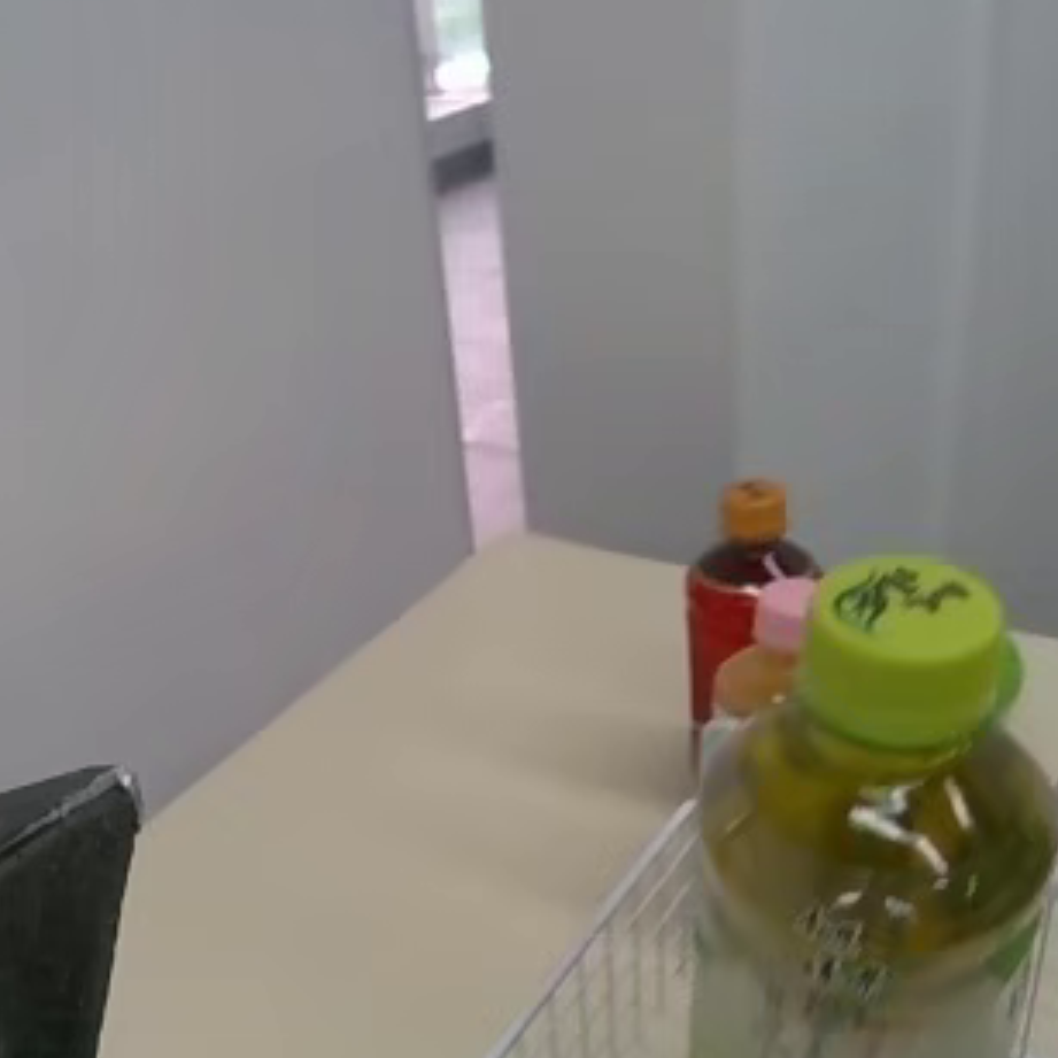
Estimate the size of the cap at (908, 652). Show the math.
Physical span ≈ 2.7 cm
Edges: (809, 636), (1003, 668)
Span in the image = √((1003 - 809)² + (668 - 636)²) = 197 px
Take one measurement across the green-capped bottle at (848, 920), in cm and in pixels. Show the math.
Physical span ≈ 5.3 cm
Edges: (702, 914), (1036, 929)
Span in the image = √((1036 - 702)² + (929 - 914)²) = 334 px
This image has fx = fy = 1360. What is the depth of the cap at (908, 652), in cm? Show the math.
Distance from the camera = focal length × physical span / span in the image = 1360 × 2.7 / 197 = 18.6 cm
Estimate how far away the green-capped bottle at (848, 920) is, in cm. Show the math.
Distance from the camera = focal length × physical span / span in the image = 1360 × 5.3 / 334 = 21.6 cm
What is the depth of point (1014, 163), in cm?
83.1
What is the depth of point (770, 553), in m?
0.573
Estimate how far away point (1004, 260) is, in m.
0.851
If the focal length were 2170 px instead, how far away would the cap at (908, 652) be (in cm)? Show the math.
Distance from the camera = focal length × physical span / span in the image = 2170 × 2.7 / 197 = 29.7 cm
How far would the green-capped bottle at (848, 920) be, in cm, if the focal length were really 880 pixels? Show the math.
Distance from the camera = focal length × physical span / span in the image = 880 × 5.3 / 334 = 14.0 cm
